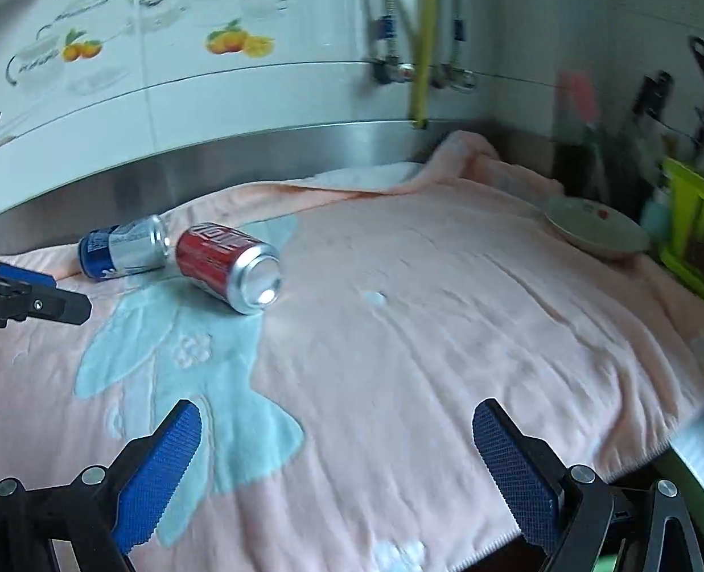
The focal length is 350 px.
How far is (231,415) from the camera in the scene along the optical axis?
0.219m

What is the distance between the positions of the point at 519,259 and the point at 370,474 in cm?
30.7

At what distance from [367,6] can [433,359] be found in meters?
0.554

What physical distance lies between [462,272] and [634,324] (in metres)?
0.202

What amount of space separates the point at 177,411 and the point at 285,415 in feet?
0.447

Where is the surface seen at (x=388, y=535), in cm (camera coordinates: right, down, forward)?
(2.2, 13.3, 15.3)

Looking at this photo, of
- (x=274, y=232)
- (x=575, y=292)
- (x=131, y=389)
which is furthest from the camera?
(x=274, y=232)

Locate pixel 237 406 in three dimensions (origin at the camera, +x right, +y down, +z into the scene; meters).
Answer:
(-0.080, 0.084, 0.227)

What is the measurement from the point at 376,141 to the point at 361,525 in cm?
55.4

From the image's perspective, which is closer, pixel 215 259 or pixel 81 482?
pixel 81 482

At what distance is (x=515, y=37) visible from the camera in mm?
500

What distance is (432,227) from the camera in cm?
45.0

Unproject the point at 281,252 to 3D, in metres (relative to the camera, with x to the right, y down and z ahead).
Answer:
(-0.082, -0.040, 0.405)

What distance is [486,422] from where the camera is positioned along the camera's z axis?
0.325 feet

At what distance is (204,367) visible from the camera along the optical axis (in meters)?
0.255

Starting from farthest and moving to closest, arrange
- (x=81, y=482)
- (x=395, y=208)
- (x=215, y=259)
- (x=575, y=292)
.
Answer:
(x=395, y=208) → (x=575, y=292) → (x=215, y=259) → (x=81, y=482)

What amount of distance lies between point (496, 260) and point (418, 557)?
322mm

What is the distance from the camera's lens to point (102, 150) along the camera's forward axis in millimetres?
400

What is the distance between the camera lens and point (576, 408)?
21.3cm

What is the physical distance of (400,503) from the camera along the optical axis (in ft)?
0.553

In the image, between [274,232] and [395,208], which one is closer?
[274,232]

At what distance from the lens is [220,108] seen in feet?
1.489

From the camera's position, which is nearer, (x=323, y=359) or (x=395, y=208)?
(x=323, y=359)
